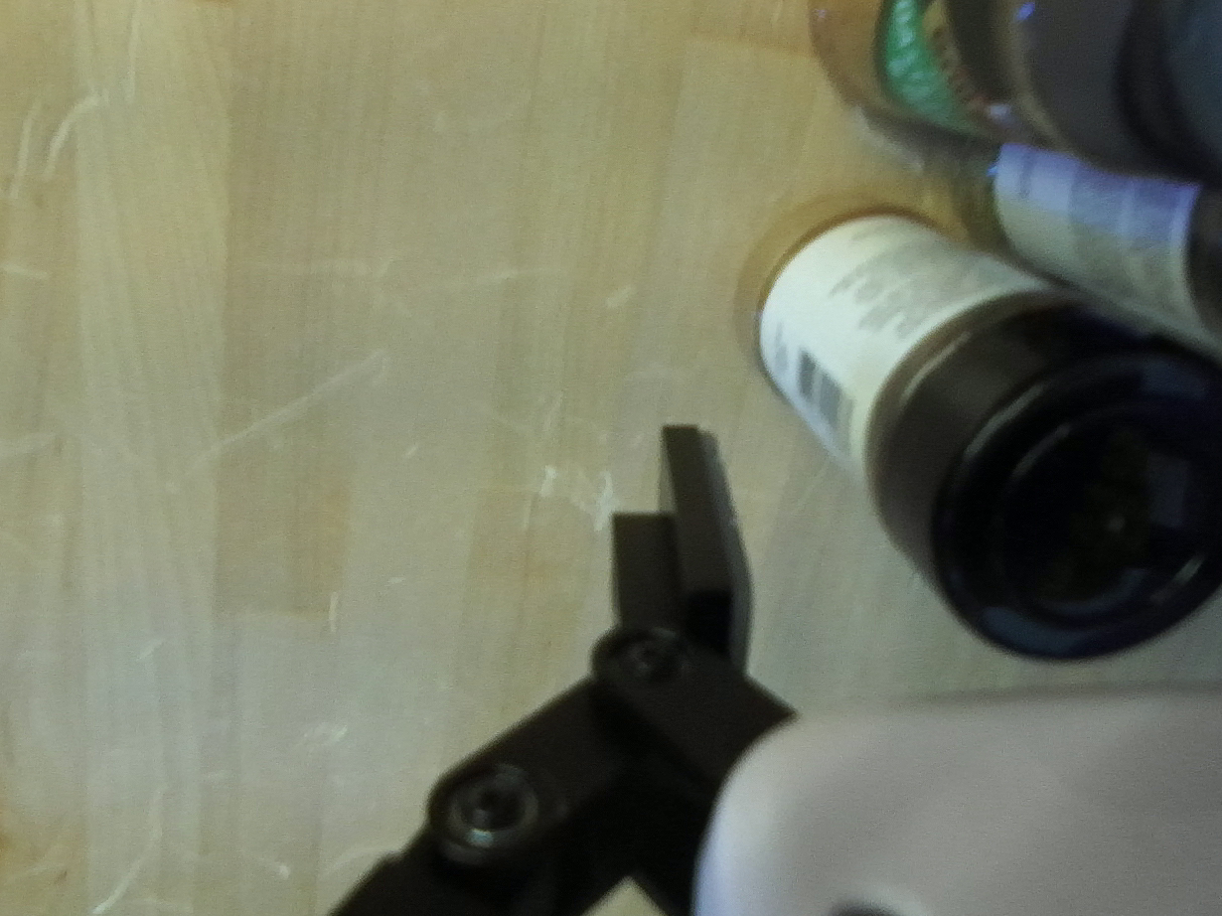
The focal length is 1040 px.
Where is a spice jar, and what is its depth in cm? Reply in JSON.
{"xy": [1114, 479], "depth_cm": 12.9}
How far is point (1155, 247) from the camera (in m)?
0.155
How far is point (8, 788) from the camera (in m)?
0.253
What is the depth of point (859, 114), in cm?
21.4
